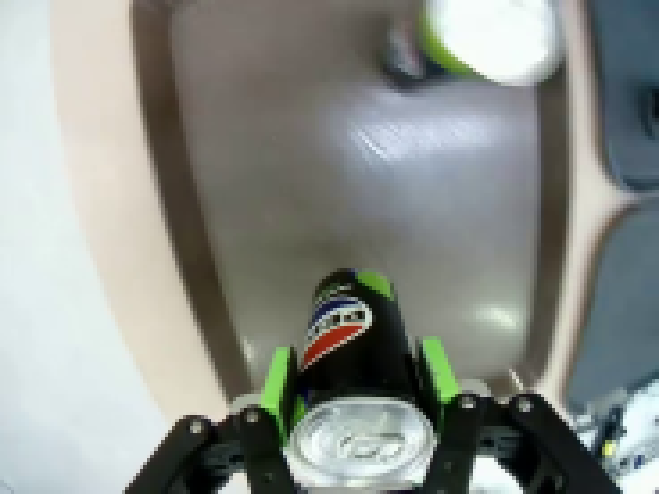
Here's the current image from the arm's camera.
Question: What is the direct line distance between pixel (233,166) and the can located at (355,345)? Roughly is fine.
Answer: 16 cm

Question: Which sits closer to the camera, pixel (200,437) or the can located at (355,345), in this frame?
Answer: pixel (200,437)

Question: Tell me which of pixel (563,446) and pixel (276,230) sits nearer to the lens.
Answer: pixel (563,446)

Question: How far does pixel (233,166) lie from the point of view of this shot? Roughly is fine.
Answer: 24 cm

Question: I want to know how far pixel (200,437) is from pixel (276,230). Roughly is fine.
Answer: 18 cm

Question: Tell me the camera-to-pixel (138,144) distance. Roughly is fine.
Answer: 23 cm

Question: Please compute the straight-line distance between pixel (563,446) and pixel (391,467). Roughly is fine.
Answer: 5 cm

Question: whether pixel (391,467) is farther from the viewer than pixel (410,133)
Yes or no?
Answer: no

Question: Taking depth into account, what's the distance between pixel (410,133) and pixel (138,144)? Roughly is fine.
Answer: 19 cm

